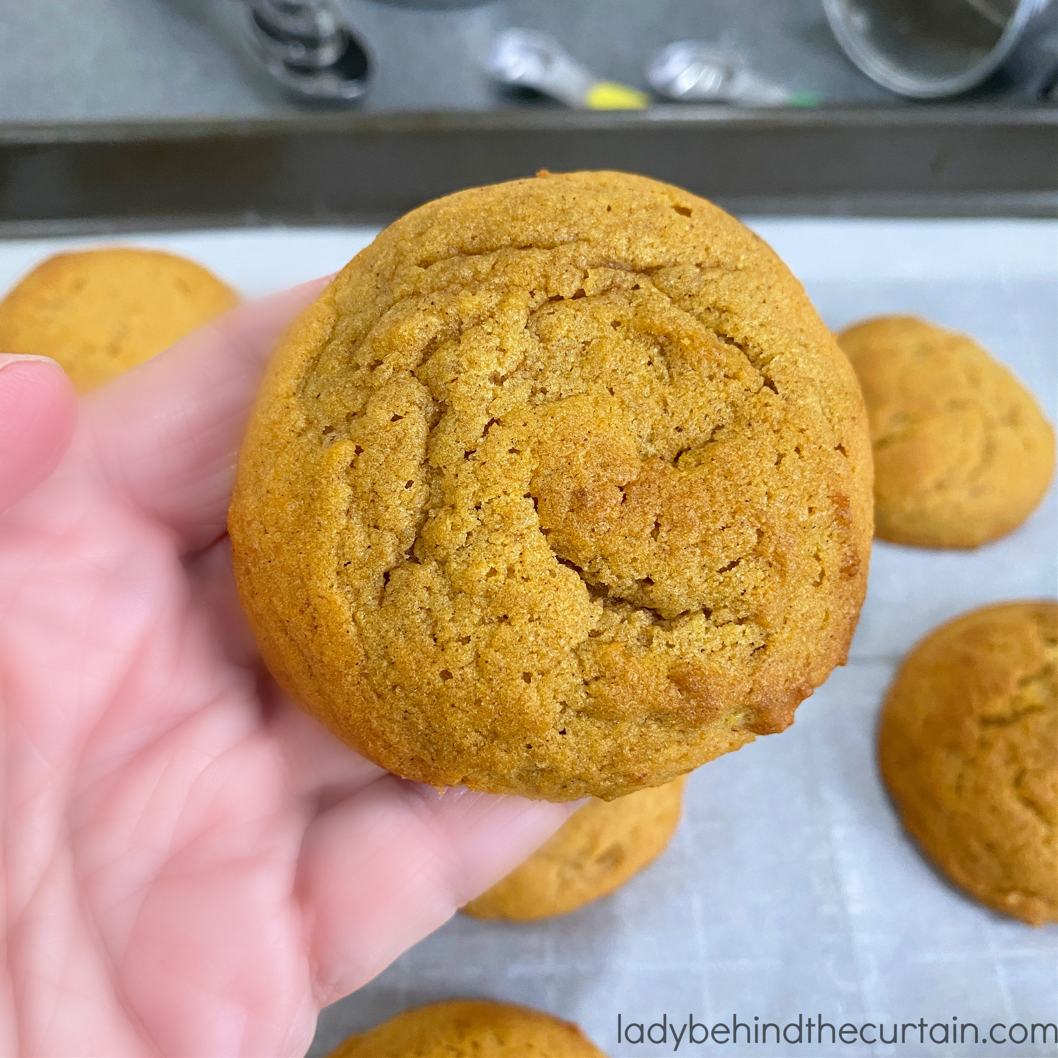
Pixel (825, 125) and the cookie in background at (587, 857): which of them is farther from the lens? Pixel (825, 125)
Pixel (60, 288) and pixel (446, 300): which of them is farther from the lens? Pixel (60, 288)
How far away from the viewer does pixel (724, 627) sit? 25.1 cm
